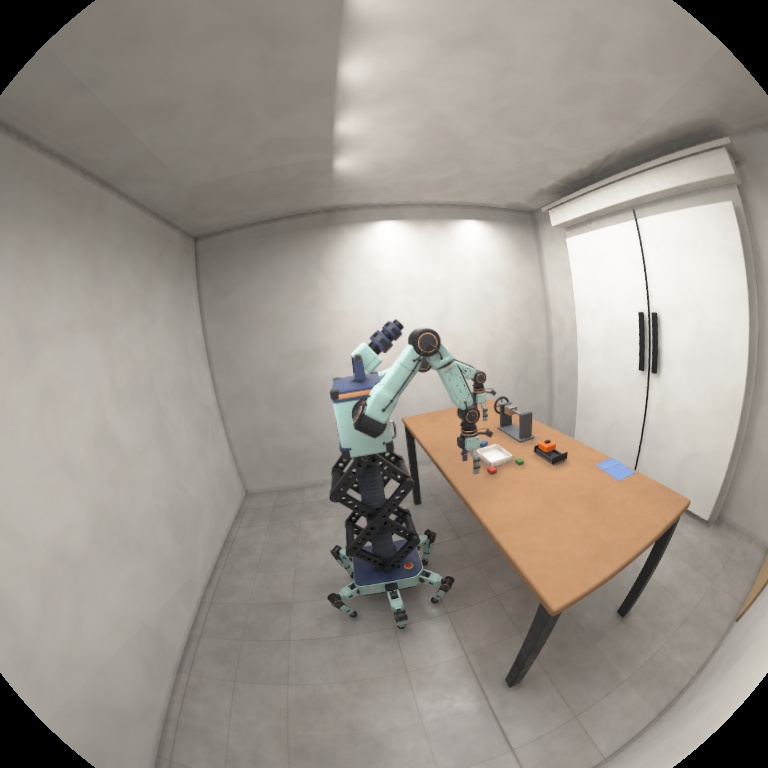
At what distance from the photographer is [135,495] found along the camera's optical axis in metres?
1.097

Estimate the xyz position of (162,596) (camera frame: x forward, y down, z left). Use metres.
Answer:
(0.974, 1.202, 1.253)

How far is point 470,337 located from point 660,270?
195.4 centimetres

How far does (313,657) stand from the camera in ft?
3.272

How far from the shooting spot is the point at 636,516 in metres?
0.691

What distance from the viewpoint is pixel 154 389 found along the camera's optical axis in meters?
1.510

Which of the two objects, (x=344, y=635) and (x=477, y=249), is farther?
(x=477, y=249)

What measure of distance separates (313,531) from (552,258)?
3636mm

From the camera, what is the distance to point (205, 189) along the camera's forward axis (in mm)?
1426

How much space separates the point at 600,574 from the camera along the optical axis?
21.48 inches

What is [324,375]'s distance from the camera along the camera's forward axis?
2687mm

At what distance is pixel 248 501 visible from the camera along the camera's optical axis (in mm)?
2613

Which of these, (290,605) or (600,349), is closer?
(290,605)

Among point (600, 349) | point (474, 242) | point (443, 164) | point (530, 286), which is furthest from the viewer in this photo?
point (530, 286)

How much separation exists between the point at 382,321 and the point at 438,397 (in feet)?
3.136

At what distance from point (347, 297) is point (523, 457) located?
79.43 inches

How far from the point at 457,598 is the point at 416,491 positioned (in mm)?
1049

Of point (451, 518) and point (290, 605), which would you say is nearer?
point (290, 605)

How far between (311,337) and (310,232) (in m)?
1.011

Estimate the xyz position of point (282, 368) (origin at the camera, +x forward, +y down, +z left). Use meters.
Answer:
(2.605, -0.146, 0.953)

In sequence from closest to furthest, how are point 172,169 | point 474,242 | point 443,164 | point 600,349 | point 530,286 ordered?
point 172,169 < point 443,164 < point 600,349 < point 474,242 < point 530,286

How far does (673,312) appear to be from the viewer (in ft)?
4.128

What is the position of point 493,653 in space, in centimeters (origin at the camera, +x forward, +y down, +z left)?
(90.5, 131.8, -53.5)
